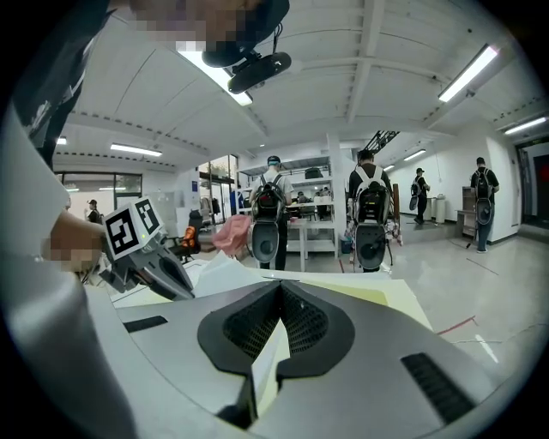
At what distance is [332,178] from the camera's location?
82.16 inches

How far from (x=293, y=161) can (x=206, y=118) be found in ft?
6.315

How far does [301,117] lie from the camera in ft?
7.522

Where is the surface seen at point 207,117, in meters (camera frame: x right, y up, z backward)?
(-1.415, 1.934, -1.900)

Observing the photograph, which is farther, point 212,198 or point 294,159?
point 212,198

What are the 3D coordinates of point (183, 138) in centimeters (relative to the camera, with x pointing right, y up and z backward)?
(-232.9, 191.5, -234.5)

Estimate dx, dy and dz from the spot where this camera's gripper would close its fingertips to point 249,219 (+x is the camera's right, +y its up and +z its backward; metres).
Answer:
(-0.648, 0.051, -2.489)

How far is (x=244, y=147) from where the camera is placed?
300.5 cm

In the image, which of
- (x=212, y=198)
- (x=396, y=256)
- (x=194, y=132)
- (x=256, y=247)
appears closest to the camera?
(x=256, y=247)

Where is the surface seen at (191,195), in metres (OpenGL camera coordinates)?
(-3.596, 0.929, -4.555)

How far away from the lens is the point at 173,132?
200.9 centimetres

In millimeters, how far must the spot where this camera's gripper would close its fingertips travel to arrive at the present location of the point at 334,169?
2617

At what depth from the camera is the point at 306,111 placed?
2.065m

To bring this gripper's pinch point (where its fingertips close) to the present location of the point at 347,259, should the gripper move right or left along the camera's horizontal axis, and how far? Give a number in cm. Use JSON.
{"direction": "right", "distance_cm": 116.2}

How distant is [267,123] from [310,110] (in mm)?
977

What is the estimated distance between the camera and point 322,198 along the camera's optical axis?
2.178 metres

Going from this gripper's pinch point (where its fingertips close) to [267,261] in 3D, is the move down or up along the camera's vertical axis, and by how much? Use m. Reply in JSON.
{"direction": "down", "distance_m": 0.401}

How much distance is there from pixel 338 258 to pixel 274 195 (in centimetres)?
164.3

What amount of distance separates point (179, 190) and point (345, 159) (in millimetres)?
6205

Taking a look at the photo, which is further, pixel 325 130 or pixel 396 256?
pixel 325 130

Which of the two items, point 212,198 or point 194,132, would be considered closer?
point 194,132

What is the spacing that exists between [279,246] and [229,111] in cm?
249.9

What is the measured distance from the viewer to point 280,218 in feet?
4.585

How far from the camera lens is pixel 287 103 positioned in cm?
184.7

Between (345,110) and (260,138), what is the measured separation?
1991 millimetres

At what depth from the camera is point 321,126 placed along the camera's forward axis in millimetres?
2386

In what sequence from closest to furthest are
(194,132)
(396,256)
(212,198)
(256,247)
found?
(256,247), (396,256), (194,132), (212,198)
